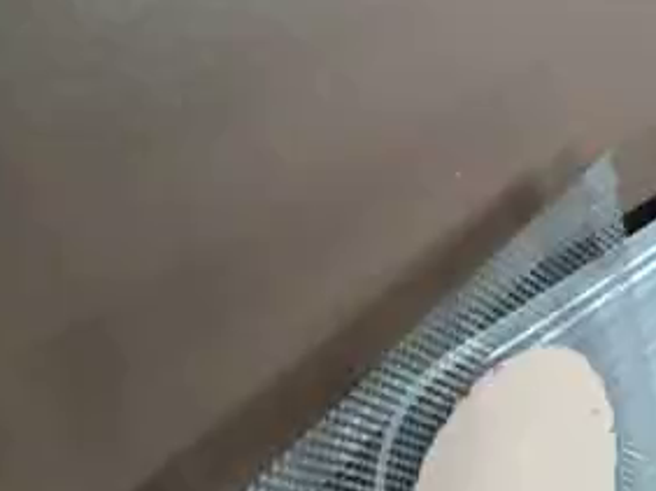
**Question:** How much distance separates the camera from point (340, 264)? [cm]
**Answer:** 19.7 centimeters

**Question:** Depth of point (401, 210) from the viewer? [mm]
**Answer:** 205 millimeters

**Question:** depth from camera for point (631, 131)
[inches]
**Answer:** 10.0 inches

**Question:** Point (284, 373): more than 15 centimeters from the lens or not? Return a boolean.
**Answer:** True

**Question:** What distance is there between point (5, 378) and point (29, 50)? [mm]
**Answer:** 55 millimeters

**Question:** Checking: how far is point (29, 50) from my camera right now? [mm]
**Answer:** 153 millimeters

